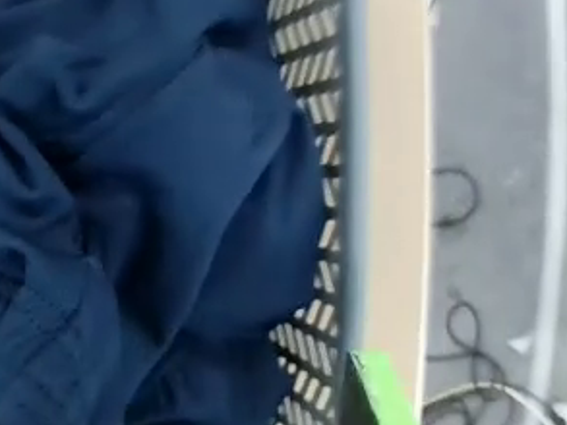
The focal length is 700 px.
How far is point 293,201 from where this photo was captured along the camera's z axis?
0.265m

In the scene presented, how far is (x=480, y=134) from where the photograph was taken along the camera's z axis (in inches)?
58.98

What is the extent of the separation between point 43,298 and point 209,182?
0.228 feet

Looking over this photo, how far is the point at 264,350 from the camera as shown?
305mm

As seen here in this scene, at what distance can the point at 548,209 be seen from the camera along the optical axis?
1.578 m

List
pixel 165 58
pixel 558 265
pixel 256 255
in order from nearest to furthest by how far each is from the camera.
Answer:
1. pixel 165 58
2. pixel 256 255
3. pixel 558 265

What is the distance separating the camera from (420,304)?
1.430 ft

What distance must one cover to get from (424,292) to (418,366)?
0.047 metres

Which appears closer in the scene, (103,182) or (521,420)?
(103,182)

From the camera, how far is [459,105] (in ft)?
4.838

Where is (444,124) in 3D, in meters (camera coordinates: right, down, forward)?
(0.342, -0.184, 1.462)

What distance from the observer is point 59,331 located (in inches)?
7.18

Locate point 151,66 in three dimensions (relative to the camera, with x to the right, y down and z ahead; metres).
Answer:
(-0.041, -0.046, 0.217)

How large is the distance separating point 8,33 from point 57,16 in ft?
0.061

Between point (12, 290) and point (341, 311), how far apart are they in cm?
13.2

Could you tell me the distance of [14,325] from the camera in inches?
7.00

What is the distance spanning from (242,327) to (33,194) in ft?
0.335

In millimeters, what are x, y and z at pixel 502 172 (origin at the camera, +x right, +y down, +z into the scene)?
(490, -86, 1524)

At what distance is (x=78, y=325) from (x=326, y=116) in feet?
0.479

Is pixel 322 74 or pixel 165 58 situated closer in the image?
pixel 165 58

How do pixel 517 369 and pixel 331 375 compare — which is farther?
pixel 517 369

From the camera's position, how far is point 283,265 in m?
0.268

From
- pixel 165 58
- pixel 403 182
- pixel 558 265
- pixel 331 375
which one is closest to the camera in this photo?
pixel 165 58
